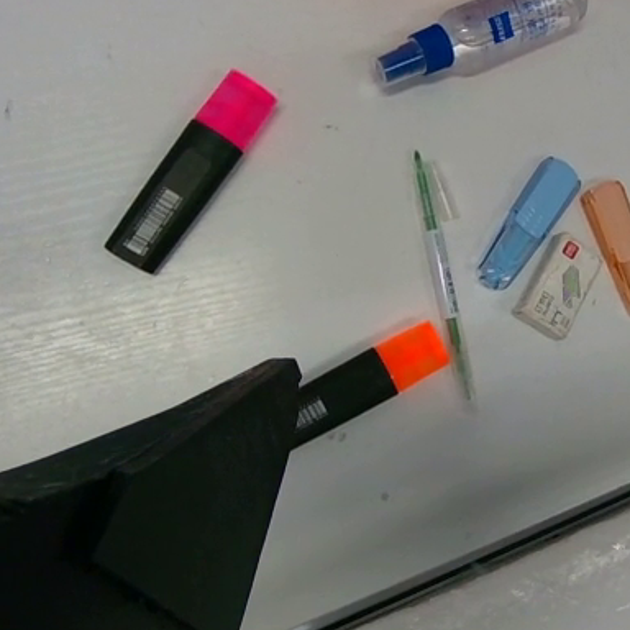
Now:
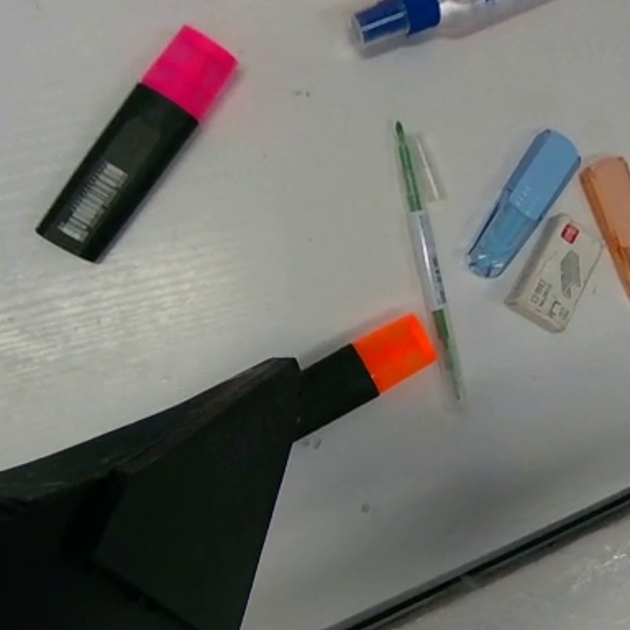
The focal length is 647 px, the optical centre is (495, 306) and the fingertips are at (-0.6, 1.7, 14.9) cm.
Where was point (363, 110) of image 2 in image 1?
[385, 141]
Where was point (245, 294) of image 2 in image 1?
[280, 303]
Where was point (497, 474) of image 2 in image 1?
[505, 469]
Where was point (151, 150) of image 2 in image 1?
[202, 177]
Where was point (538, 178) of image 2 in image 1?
[542, 200]
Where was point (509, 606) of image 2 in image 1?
[515, 591]
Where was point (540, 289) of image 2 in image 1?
[543, 300]
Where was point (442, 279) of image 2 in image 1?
[455, 290]
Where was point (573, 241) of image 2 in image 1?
[573, 257]
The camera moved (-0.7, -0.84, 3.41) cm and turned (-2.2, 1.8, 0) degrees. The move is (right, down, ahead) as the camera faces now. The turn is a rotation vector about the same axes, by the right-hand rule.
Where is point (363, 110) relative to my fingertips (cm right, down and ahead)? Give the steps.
Same point in image 1: (385, 141)
Lens distortion: small
With the camera's turn undone = (385, 141) rotated by (2.2, -1.8, 0) degrees = (363, 113)
Parallax in y = 113 − 110 = 3 px, too small to triangulate
Depth by eye ≈ 30.7 cm
Right of the camera = (x − centre x) × depth ÷ focal length = (363 − 495) × 30.7 ÷ 647 = -6.3 cm
Down from the camera = (y − centre y) × depth ÷ focal length = (110 − 306) × 30.7 ÷ 647 = -9.3 cm
From the fingertips = (right, down, depth) − fingertips = (-6.3, -9.3, 30.7) − (-0.6, 1.7, 14.9) = (-5.7, -11.0, 15.8) cm
If I closed now, would that point be between the fingertips? no
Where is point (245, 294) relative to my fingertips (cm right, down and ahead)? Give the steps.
Same point in image 1: (280, 303)
Lens distortion: small
With the camera's turn undone = (280, 303) rotated by (2.2, -1.8, 0) degrees = (257, 278)
Parallax in y = 278 − 294 = -16 px
Pixels from centre = 278 − 306 = -28 px
Depth = (focal length × move down − pixels from centre × move ahead) ÷ parallax = (647 × (-0.84) − (-28) × 3.41) ÷ (-16) = (-543.48 − (-95.48)) ÷ (-16) = -448 ÷ (-16) = 28.0 cm
Right of the camera = (x − centre x) × depth ÷ focal length = (245 − 495) × 28.0 ÷ 647 = -10.8 cm
Down from the camera = (y − centre y) × depth ÷ focal length = (294 − 306) × 28.0 ÷ 647 = -0.5 cm
From the fingertips = (right, down, depth) − fingertips = (-10.8, -0.5, 28.0) − (-0.6, 1.7, 14.9) = (-10.2, -2.2, 13.1) cm
If I closed now, would that point be between the fingertips? no
